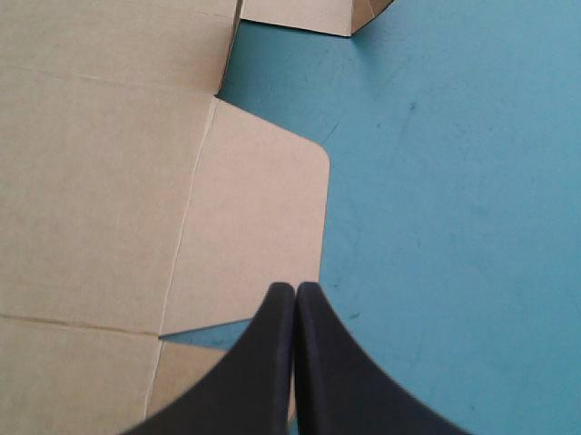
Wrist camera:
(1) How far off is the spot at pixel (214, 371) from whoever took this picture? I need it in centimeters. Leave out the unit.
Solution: 7.7
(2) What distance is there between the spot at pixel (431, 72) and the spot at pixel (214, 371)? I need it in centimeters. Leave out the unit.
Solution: 37.6
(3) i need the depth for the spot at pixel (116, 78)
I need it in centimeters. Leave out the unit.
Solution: 36.9
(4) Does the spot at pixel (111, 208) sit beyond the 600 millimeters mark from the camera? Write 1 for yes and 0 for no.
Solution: 0
